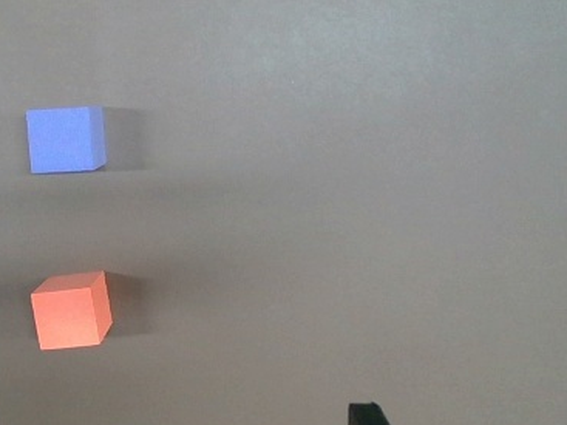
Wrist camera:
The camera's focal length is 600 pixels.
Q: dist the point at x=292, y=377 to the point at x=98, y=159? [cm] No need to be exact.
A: 32 centimeters
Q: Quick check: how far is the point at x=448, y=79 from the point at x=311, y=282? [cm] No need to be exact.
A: 25 centimeters
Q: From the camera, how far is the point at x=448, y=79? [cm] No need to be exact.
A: 62 centimeters
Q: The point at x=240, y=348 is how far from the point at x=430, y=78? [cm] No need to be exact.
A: 35 centimeters
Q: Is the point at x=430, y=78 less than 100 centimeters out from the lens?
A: Yes
